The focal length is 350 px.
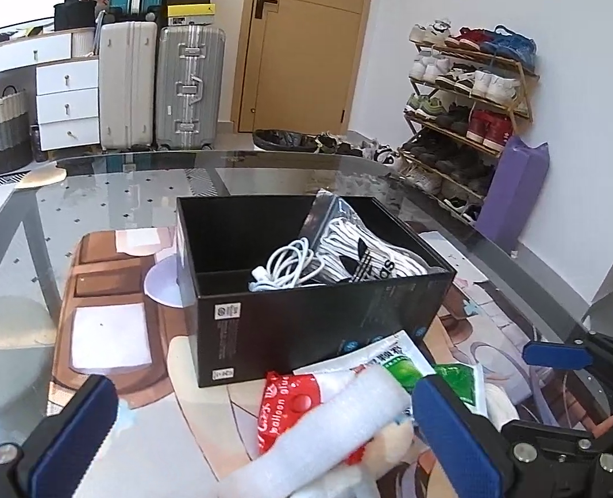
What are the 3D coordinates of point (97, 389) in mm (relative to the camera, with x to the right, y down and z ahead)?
(-58, 39, 81)

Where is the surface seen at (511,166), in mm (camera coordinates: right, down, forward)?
(860, -354, 1271)

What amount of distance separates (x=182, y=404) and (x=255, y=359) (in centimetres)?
5.3

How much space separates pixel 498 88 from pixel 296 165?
46.84 inches

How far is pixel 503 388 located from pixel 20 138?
86.24 inches

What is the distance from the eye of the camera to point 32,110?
1.449 meters

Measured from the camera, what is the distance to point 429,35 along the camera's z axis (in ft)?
4.951

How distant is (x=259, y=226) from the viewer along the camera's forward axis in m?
0.288

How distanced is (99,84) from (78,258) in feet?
5.428

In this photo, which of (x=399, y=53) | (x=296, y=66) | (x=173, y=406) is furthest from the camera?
(x=296, y=66)

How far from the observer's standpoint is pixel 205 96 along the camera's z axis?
5.580ft

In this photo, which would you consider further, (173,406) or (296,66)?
(296,66)

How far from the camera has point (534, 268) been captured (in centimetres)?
138.8

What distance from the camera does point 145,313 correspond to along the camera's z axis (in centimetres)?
24.2

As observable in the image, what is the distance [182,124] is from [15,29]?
1.281m

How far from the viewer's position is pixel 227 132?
235.2 centimetres

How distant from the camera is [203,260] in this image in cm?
28.3

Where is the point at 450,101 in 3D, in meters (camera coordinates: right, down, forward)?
(0.797, -0.808, 1.700)

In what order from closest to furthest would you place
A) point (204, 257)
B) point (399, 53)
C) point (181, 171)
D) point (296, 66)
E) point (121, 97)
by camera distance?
point (204, 257), point (181, 171), point (121, 97), point (399, 53), point (296, 66)

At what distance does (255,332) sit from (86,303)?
0.150 meters

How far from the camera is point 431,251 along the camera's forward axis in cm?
25.4

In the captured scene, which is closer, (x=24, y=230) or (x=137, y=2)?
(x=24, y=230)

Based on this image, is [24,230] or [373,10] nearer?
[24,230]
